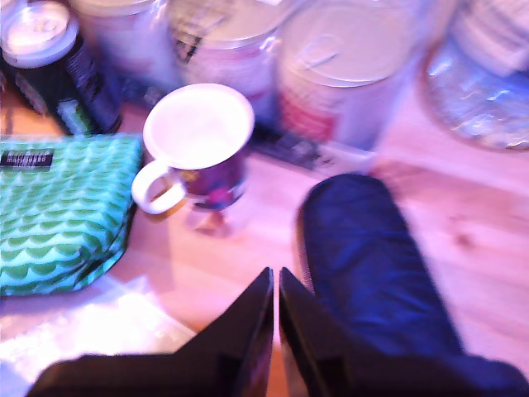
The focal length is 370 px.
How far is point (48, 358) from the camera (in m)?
0.279
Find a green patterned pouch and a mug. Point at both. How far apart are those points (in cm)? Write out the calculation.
Green patterned pouch: pixel (67, 200), depth ≈ 30.5 cm
Mug: pixel (197, 130), depth ≈ 29.3 cm
Offset across the image ≈ 12.1 cm
Depth offset = 30.5 − 29.3 = 1.2 cm
Total distance = √(offset across the image² + depth offset²) = √(12.1² + 1.2²) = 12.2 cm
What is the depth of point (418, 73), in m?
0.433
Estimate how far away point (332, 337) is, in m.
0.085
